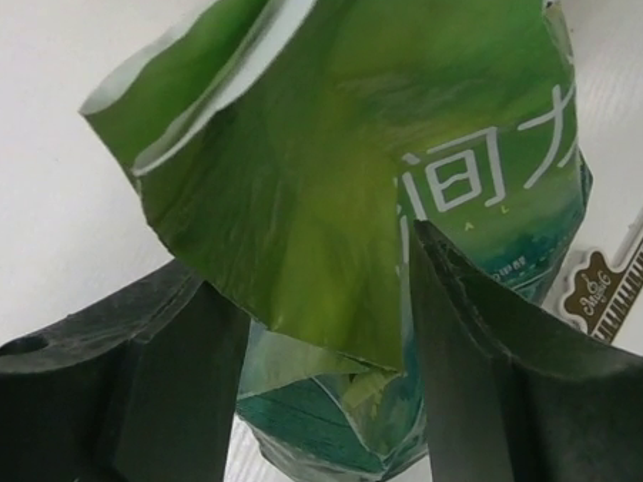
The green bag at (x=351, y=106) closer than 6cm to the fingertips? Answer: yes
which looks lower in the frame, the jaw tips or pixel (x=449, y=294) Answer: pixel (x=449, y=294)
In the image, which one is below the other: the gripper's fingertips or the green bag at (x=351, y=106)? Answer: the gripper's fingertips
